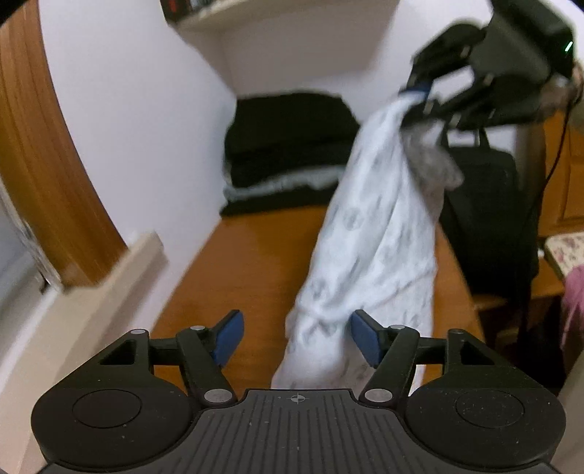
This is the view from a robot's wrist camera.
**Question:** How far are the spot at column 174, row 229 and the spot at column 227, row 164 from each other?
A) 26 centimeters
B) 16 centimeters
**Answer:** A

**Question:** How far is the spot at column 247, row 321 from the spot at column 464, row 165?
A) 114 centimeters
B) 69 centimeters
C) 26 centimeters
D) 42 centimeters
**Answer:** B

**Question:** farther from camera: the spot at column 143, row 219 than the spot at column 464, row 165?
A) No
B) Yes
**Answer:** A

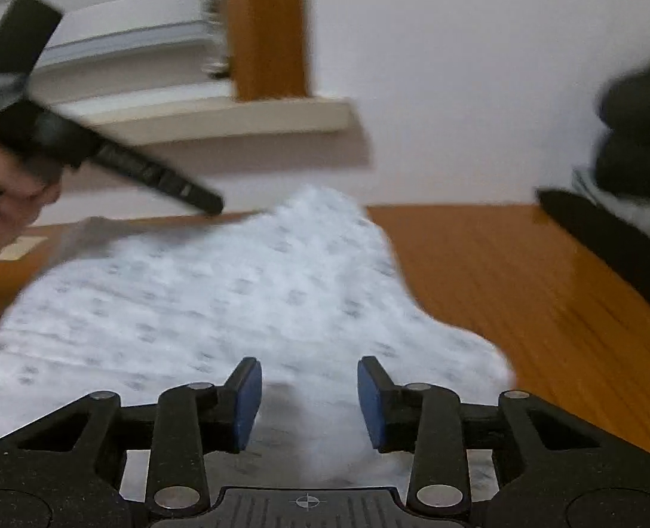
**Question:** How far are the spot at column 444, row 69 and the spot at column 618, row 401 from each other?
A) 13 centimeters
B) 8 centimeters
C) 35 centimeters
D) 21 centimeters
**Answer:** C

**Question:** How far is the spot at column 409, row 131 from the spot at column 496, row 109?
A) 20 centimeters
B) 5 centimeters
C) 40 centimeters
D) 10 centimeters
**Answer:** D

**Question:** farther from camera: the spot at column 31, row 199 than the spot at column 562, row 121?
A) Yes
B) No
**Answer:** B

